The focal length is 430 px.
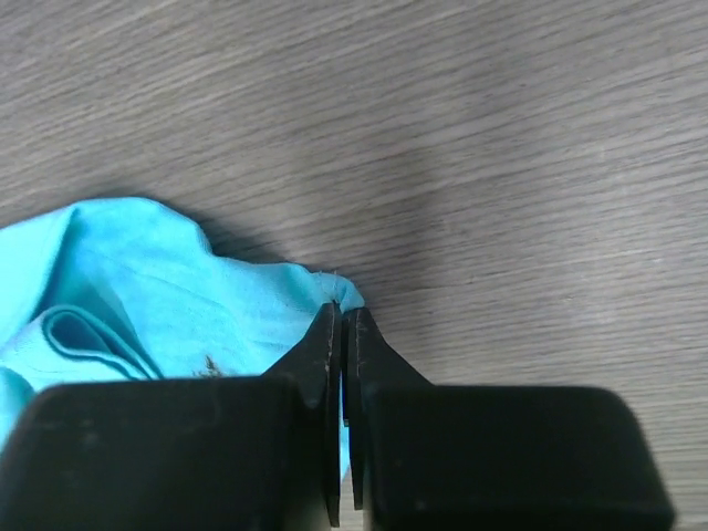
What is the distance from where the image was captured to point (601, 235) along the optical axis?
0.125 meters

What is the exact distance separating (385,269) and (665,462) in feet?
0.374

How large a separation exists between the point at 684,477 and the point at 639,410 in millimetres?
29

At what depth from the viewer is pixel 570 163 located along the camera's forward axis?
0.121 m

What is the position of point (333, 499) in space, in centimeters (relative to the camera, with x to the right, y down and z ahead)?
(-0.4, 4.4, 8.0)

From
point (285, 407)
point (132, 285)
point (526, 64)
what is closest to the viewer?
point (285, 407)

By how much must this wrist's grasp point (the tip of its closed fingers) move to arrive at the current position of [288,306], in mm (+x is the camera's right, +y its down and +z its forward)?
(-21, -3, 1)

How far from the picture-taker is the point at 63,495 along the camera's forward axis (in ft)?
0.095

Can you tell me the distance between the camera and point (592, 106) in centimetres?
11.5

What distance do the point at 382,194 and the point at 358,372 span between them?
66 mm

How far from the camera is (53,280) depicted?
6.62 inches

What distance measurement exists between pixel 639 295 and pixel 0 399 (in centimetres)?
24.5

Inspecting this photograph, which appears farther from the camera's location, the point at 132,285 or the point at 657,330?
the point at 132,285

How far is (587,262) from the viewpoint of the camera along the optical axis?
129 millimetres

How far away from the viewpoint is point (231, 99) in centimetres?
13.7

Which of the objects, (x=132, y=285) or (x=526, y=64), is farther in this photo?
(x=132, y=285)

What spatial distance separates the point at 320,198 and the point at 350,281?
3.0cm

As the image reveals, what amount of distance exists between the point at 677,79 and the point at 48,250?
0.209 meters

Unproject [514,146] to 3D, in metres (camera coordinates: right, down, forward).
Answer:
(0.045, -0.034, 0.123)

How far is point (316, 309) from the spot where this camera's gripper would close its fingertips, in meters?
0.011

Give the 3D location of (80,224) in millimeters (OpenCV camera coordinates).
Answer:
(-101, -15, 158)

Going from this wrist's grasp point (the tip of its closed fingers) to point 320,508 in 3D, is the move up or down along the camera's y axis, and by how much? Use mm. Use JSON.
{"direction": "down", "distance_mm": 24}

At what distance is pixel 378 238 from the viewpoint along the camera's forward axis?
0.141 metres

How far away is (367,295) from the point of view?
148 millimetres

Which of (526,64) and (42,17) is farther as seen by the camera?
(42,17)

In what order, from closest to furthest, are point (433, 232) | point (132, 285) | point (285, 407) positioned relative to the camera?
point (285, 407) → point (433, 232) → point (132, 285)

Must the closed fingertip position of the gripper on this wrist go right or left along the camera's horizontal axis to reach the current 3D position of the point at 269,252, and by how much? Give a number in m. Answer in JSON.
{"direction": "left", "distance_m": 0.027}
